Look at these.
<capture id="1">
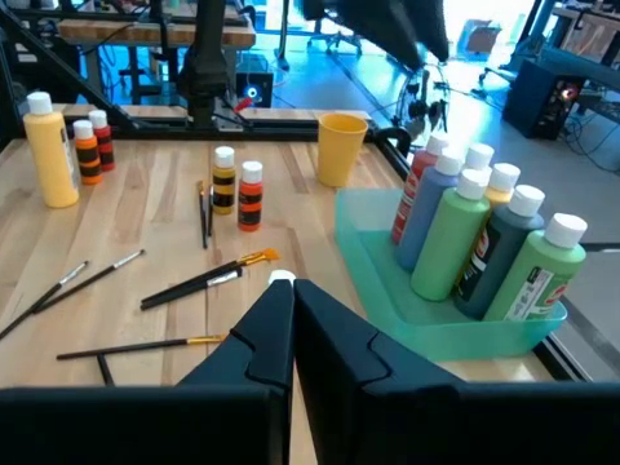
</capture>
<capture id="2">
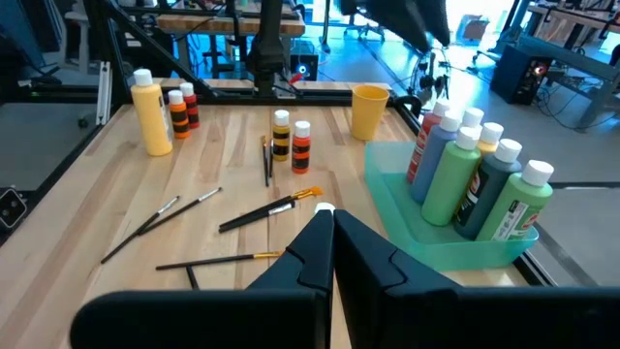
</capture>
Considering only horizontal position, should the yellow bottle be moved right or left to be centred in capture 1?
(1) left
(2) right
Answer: (2)
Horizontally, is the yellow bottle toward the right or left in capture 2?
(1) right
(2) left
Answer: (2)
